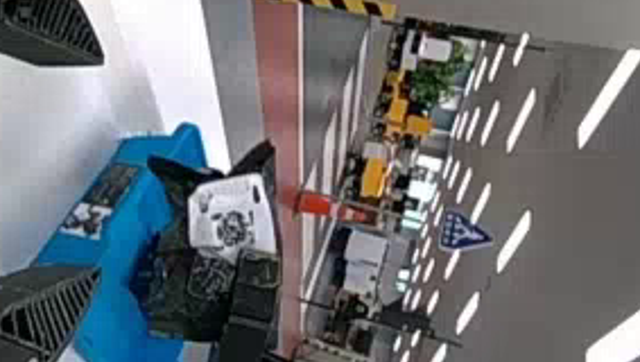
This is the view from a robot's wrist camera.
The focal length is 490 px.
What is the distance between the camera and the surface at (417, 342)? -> Roughly 814 cm.
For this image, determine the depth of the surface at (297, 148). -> Roughly 472 cm.
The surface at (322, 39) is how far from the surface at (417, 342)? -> Roughly 550 cm.
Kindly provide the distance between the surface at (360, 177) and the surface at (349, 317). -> Roughly 241 cm.
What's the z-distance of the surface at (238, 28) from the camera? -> Roughly 266 cm.
